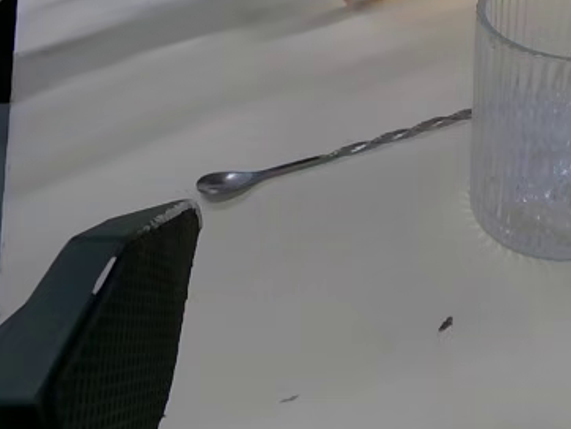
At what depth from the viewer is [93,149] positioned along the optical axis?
0.330 metres

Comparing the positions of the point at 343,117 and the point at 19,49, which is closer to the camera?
the point at 343,117

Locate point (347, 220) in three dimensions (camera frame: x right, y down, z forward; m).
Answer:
(0.027, 0.002, 0.269)

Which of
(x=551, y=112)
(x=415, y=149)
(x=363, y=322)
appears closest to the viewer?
(x=551, y=112)

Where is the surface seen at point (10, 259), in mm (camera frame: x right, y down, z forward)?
(-117, 19, 280)

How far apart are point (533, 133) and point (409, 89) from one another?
0.130 metres

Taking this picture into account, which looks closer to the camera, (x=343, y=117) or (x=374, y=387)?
(x=374, y=387)

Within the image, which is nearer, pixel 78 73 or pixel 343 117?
pixel 343 117

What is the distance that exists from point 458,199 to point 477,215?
0.015 meters

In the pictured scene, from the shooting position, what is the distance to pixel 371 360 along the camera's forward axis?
0.723 ft

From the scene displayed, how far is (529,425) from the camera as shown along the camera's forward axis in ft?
0.637

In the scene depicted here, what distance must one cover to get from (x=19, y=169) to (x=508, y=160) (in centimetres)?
23.7

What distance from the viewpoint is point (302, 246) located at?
26.2 cm

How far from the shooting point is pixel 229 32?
15.58 inches

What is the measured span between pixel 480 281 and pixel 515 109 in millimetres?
70

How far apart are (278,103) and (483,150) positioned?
0.136 metres

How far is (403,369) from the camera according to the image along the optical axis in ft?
0.709

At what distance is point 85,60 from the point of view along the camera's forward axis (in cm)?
39.1

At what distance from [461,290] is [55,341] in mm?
193

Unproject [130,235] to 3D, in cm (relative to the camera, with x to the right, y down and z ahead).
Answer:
(-1.9, 0.2, 8.0)

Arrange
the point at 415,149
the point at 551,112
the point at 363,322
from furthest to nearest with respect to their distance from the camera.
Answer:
1. the point at 415,149
2. the point at 363,322
3. the point at 551,112

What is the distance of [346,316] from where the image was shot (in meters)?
0.235

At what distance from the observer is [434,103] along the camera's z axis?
0.316 meters
